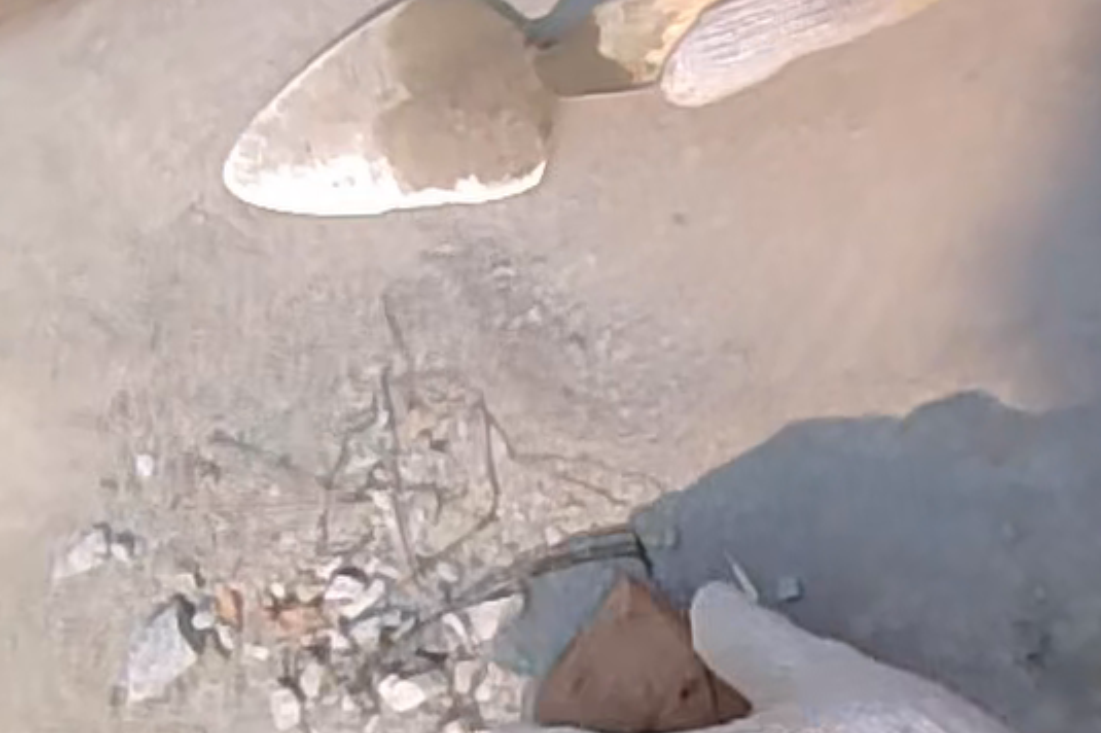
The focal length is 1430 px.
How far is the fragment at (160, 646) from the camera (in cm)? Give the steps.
Edge pixels: (195, 620), (122, 695)
Physical size ≈ 3.6 cm
Size in the image = √((195 - 122)² + (695 - 620)²) = 105 px
Distance from the camera = focal length × physical size / size in the image = 1430 × 3.6 / 105 = 49.0 cm
